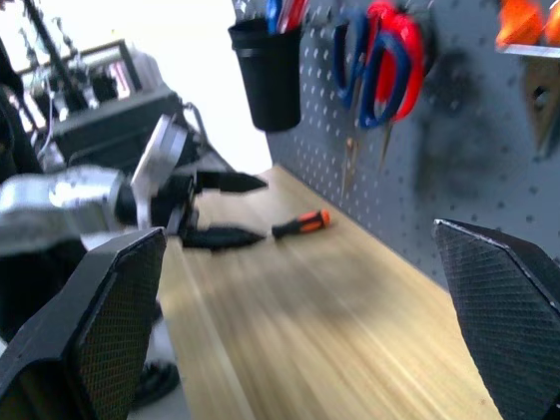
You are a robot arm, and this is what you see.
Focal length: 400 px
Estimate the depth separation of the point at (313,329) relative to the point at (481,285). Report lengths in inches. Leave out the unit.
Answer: 13.3
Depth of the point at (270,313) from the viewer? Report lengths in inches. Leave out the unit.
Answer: 17.9
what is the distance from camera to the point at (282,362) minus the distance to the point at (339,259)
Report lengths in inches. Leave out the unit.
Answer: -4.3
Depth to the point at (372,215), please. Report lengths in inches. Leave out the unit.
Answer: 20.1
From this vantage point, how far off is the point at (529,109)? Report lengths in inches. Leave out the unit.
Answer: 9.4
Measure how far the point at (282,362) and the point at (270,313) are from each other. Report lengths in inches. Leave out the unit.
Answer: 2.8
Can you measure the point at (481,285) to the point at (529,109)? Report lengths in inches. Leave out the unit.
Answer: 8.0
